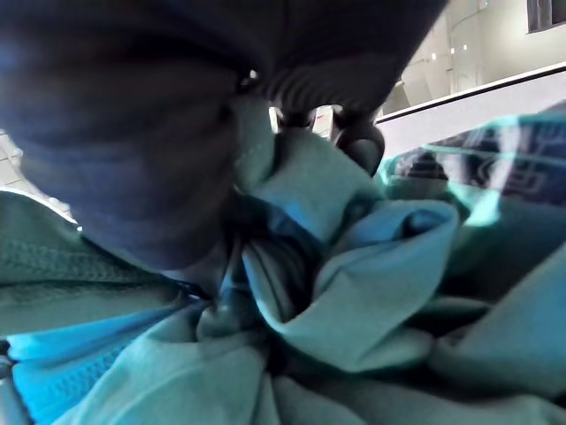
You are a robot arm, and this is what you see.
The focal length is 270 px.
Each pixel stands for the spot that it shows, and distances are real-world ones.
- What distance separates point (276, 413) from point (254, 353)?
- 1.3 centimeters
- How far off is point (485, 396) from point (305, 342)?
1. 8.1 centimeters
2. 4.6 centimeters
3. 14.3 centimeters
4. 25.4 centimeters
- 2
- how far away is point (531, 407) from point (297, 207)
1. 8.8 centimeters
2. 4.2 centimeters
- 1
